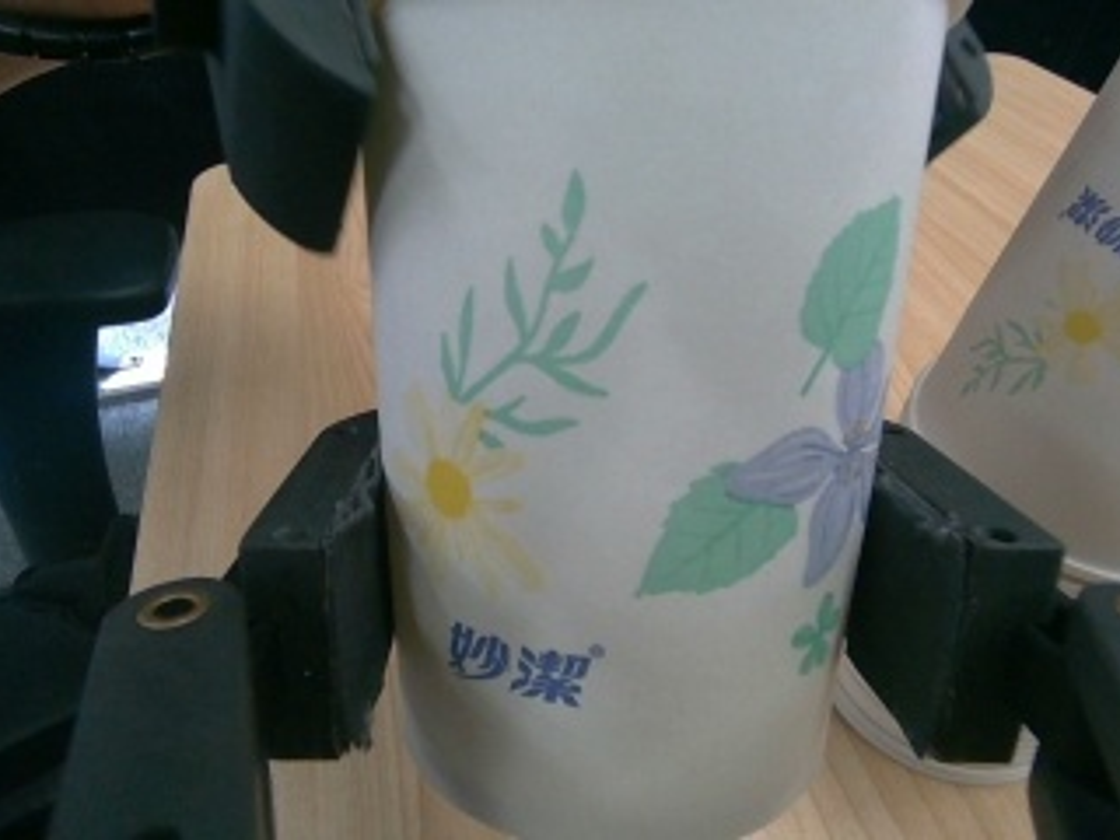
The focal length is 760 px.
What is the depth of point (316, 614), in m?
0.068
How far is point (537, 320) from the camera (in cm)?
6.2
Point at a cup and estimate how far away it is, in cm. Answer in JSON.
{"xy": [649, 159], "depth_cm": 5.7}
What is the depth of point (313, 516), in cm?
7.2
